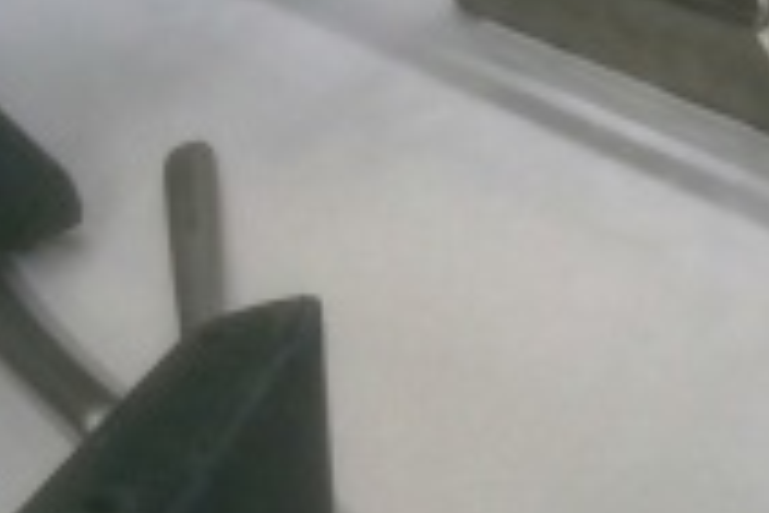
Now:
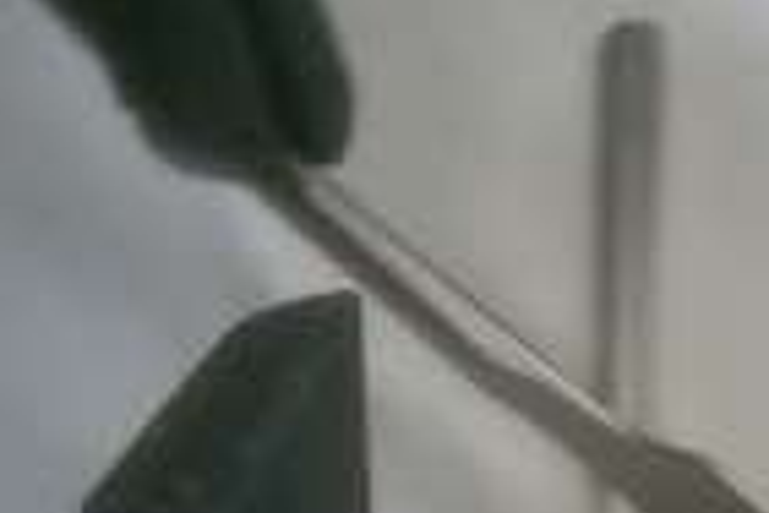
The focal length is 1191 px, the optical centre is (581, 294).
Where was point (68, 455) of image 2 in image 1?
out of view
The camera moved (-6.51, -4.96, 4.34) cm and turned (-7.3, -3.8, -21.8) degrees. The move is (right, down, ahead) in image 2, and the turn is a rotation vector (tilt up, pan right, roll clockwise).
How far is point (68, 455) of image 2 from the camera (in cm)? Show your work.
Same point in image 1: out of view, so can't triangulate
Depth ≈ 19.6 cm
